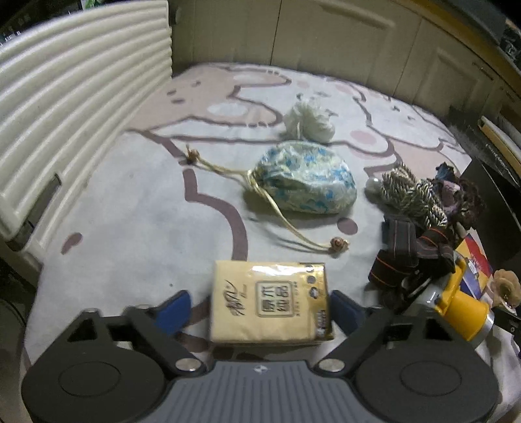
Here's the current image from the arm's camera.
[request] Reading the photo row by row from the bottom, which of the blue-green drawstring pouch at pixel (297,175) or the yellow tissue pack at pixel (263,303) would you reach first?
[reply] the yellow tissue pack
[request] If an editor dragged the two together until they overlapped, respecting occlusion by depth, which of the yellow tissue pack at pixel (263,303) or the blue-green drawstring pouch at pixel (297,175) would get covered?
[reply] the blue-green drawstring pouch
